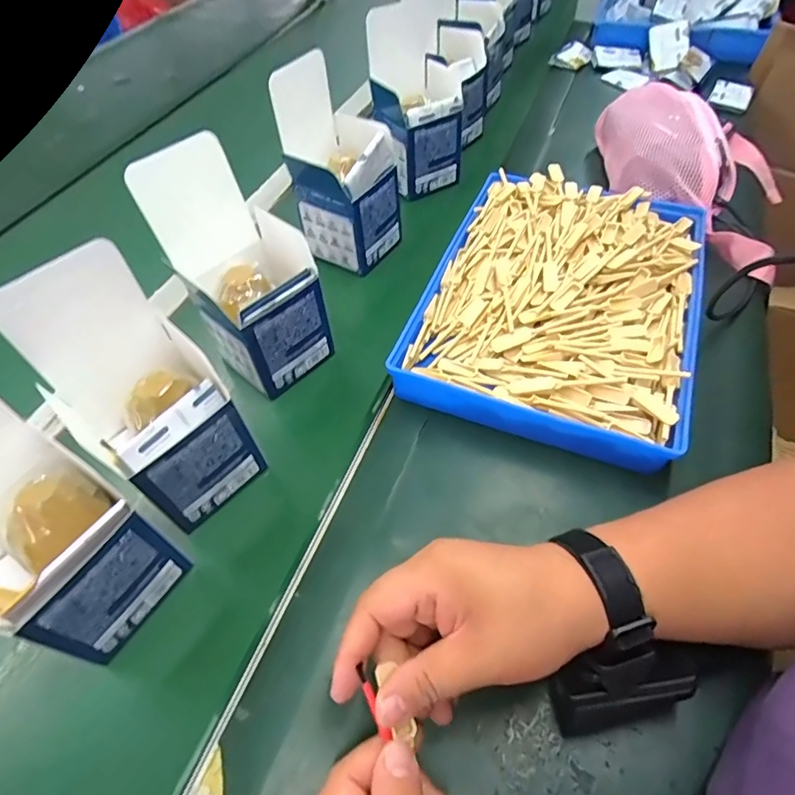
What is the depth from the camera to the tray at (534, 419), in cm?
47.3
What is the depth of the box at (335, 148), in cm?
50.6
